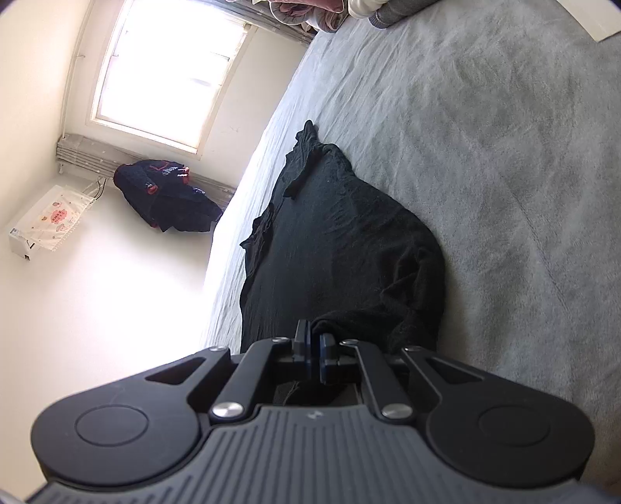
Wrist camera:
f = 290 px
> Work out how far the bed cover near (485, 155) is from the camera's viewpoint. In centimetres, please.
13.7 centimetres.
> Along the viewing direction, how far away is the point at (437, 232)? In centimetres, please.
About 16.2 centimetres.
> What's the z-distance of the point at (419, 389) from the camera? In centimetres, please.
The point at (419, 389) sits about 6.9 centimetres away.
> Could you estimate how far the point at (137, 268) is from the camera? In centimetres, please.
Somewhere near 211.3 centimetres.
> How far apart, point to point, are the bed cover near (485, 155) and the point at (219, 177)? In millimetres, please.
Just about 2908 millimetres.
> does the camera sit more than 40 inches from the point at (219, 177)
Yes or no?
yes
